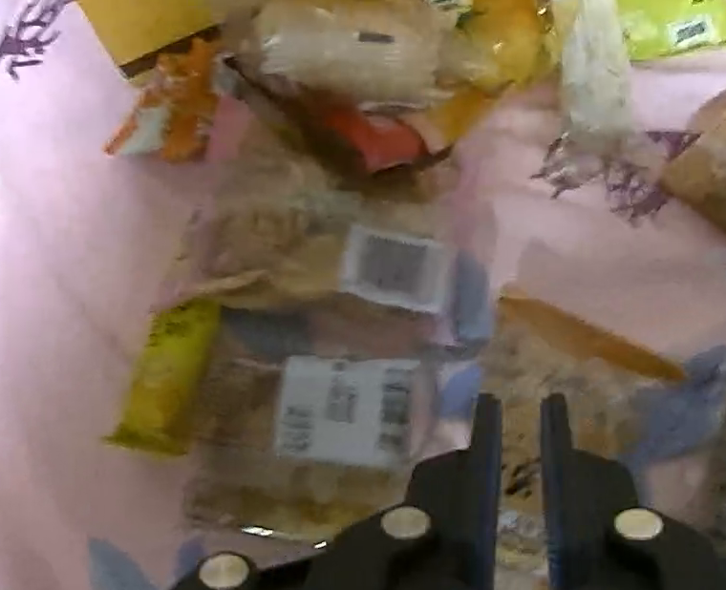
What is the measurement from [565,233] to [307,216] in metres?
0.091

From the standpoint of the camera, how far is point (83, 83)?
283mm

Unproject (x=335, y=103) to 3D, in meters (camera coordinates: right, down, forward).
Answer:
(-0.011, -0.062, 0.187)

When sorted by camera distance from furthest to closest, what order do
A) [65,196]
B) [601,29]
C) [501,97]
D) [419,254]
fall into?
[65,196] > [501,97] > [601,29] > [419,254]

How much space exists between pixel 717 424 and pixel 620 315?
0.167 feet

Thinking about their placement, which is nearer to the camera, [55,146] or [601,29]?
[601,29]

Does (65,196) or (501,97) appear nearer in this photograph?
(501,97)

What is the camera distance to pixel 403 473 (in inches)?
6.62

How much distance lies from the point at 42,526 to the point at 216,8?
0.216m

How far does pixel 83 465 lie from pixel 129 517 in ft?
0.096

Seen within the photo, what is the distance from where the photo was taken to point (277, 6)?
18.9cm

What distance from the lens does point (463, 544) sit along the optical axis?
0.078 m

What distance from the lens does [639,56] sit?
21.2 cm

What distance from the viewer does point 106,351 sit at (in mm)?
221

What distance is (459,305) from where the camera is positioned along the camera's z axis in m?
0.199

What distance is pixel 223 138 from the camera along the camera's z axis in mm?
206

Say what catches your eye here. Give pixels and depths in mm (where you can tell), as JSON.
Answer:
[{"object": "barcoded packet", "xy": [336, 419], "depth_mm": 170}, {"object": "orange strip", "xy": [575, 362]}]

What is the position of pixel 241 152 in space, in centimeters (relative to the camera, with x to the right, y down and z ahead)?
(-4.4, -4.8, 19.7)
